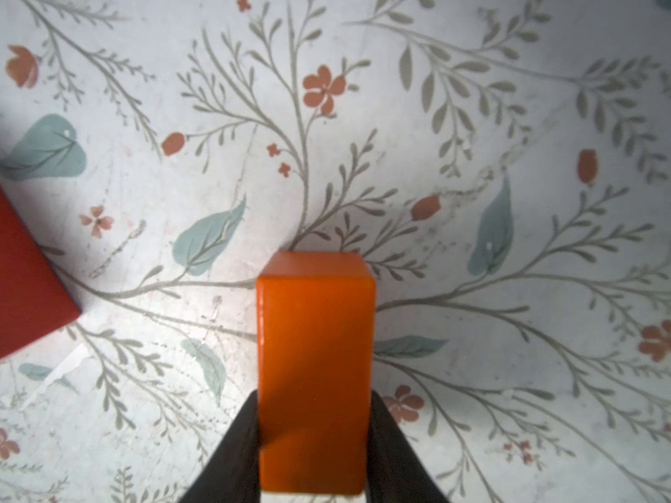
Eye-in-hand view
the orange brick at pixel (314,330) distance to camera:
72 mm
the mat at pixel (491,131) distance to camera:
92 mm
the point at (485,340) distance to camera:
105 mm
